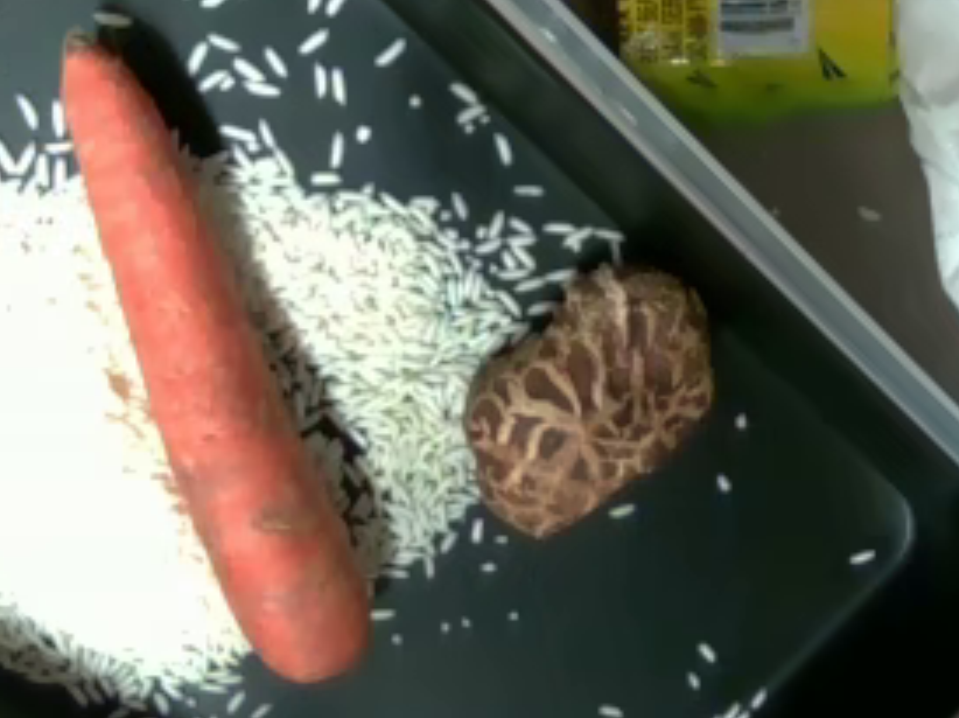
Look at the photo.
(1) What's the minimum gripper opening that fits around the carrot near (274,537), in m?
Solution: 0.023 m
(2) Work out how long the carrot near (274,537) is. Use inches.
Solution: 5.2 in
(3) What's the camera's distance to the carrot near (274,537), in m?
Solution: 0.229 m
